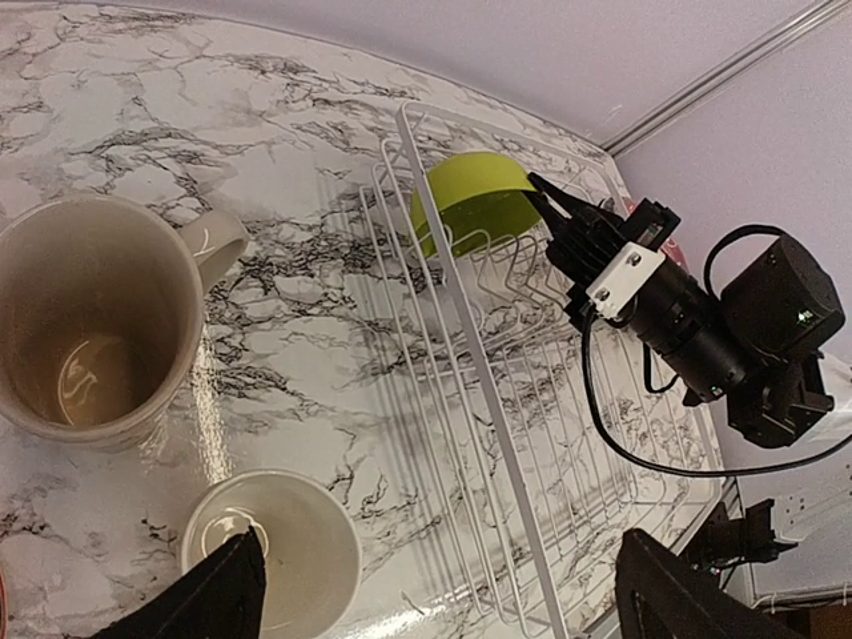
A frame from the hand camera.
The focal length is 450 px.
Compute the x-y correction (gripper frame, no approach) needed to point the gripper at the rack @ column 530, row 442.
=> Right: 3.5 inches, then down: 7.2 inches.
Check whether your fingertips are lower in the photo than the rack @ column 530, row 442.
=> Yes.
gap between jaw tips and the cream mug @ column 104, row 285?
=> 7.7 inches.
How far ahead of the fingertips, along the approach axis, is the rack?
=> 10.6 inches.
